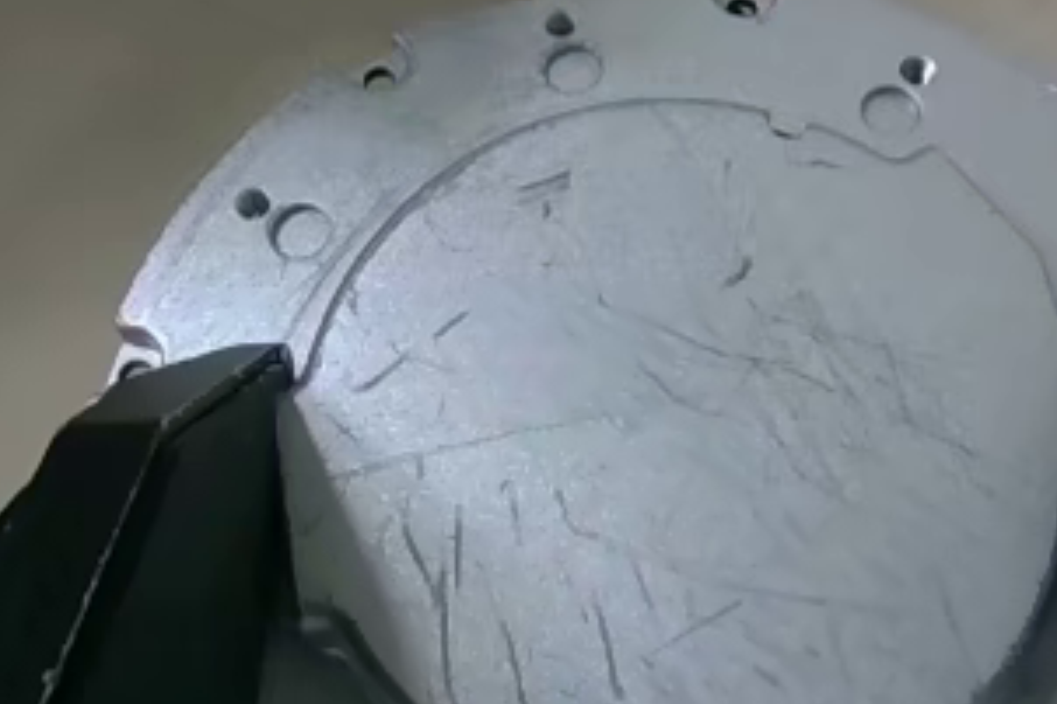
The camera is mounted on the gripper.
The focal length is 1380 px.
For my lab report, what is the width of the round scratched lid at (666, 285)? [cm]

6.5

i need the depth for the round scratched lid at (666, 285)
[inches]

3.9

